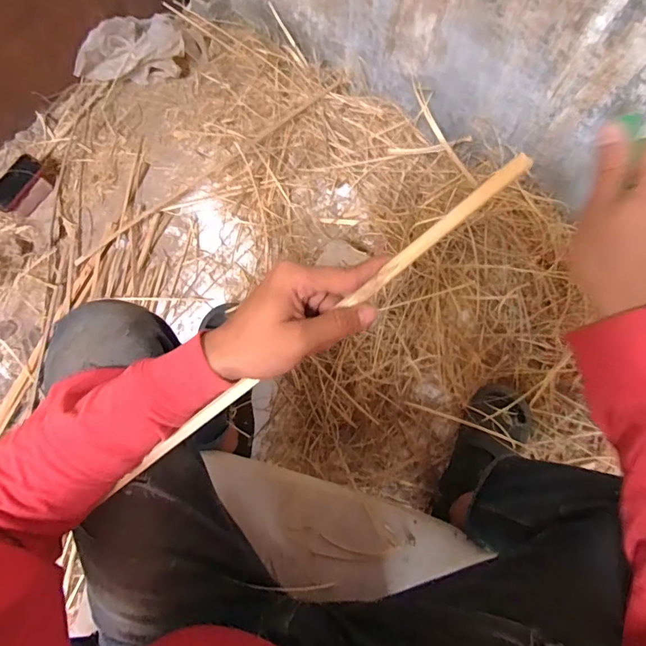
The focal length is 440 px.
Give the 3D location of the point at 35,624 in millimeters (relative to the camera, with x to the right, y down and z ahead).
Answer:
(-204, 213, 308)

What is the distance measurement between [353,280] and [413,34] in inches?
27.72

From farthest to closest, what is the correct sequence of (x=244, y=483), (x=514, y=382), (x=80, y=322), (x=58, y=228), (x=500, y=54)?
(x=58, y=228), (x=514, y=382), (x=500, y=54), (x=244, y=483), (x=80, y=322)

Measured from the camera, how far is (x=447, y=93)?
0.844 metres

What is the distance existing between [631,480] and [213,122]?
1.041 meters

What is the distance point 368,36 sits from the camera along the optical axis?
0.866 metres

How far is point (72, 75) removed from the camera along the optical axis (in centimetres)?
102.9

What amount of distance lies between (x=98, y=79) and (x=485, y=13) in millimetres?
884

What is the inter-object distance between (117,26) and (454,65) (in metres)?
0.771

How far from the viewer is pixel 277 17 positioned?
39.99 inches

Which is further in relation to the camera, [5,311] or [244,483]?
[5,311]

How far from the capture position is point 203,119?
1.032 m

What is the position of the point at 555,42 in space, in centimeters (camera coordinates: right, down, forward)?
(34.4, -41.5, 64.4)

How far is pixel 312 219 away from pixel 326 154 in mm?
163

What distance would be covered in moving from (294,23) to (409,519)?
1.049 m

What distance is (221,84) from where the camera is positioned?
106.7 centimetres

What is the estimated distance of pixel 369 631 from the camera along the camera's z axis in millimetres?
479

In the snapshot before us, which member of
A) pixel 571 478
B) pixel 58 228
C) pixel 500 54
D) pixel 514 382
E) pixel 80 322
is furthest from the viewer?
pixel 58 228

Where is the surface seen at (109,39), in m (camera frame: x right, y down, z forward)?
(-0.494, -0.656, 1.005)

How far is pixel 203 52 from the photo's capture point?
1072mm

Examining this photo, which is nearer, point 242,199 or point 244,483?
point 244,483

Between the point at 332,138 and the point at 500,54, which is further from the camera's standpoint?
the point at 332,138

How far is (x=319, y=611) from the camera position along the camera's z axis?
1.655ft
